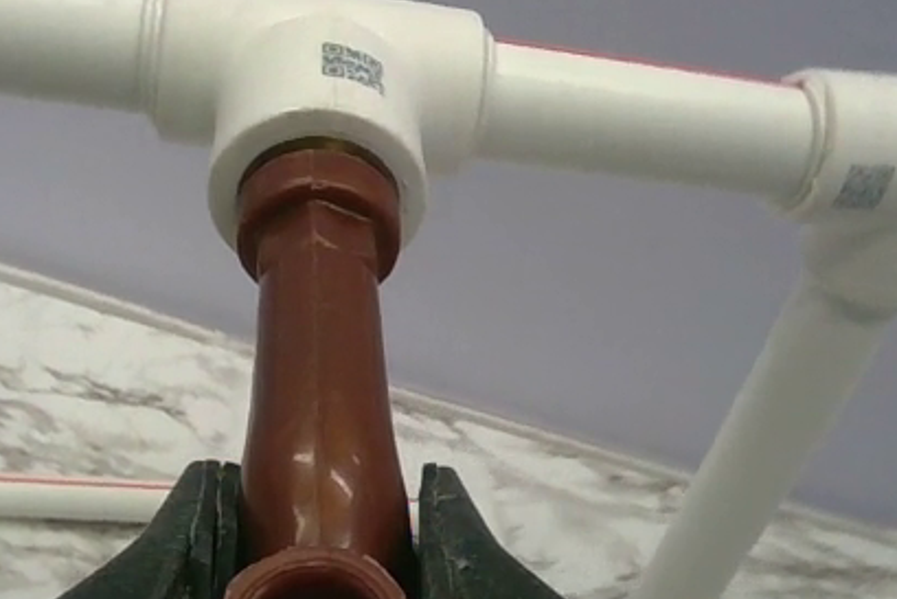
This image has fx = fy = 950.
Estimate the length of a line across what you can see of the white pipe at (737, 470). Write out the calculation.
Physical size ≈ 2.3 cm
Edges: (709, 455), (784, 495)
Size in the image = √((784 − 709)² + (495 − 455)²) = 85 px
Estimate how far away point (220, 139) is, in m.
0.158
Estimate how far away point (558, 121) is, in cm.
18.3
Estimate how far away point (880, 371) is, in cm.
60.1
